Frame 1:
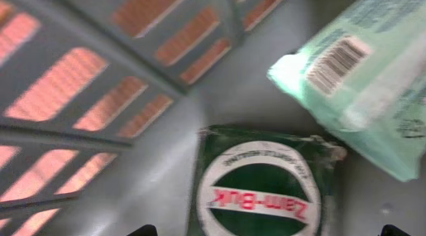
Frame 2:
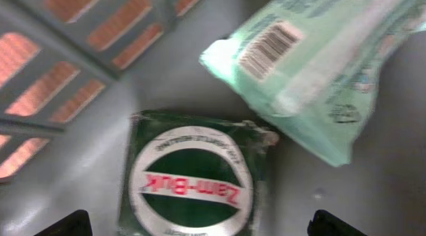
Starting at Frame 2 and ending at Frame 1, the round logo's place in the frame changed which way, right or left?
right
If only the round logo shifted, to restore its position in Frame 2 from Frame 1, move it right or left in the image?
left
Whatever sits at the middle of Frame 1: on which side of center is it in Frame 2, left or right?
left
